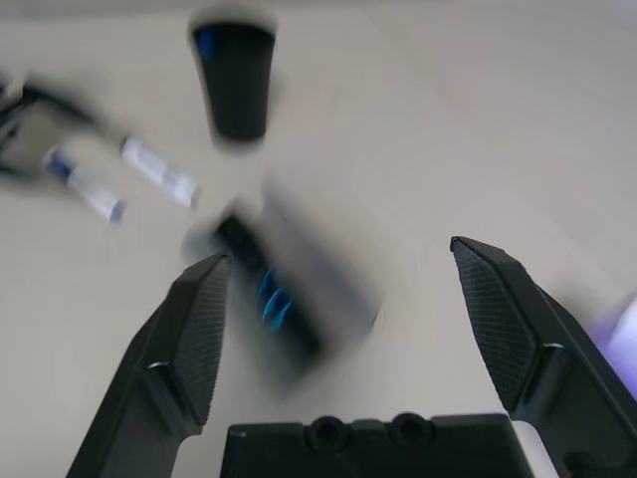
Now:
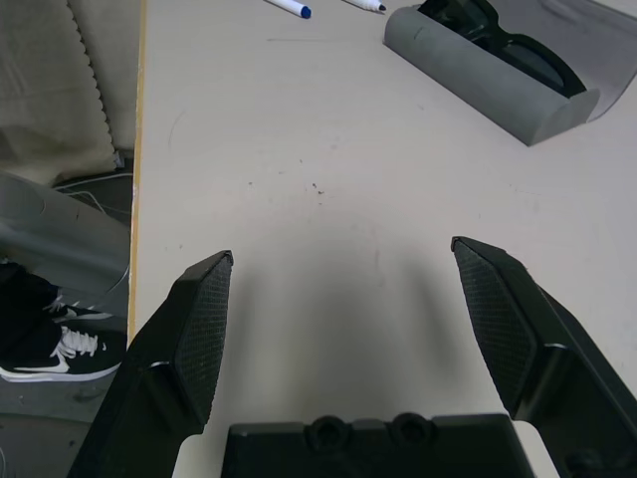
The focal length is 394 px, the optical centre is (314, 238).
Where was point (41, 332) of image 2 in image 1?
out of view
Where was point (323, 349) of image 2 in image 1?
out of view
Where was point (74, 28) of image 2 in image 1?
out of view
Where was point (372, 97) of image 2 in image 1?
[120, 333]
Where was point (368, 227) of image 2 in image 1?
out of view
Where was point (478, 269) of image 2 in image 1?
on the gripper
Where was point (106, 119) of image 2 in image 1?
out of view
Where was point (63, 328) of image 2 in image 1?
out of view
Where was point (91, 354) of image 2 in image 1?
out of view
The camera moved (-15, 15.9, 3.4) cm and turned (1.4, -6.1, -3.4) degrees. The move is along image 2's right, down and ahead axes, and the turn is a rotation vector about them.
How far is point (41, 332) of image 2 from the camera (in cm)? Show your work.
In image 1: out of view, so can't triangulate
Depth by eye ≈ 65.6 cm
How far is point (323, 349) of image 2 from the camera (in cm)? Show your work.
In image 1: out of view, so can't triangulate
Depth by eye ≈ 16.1 cm
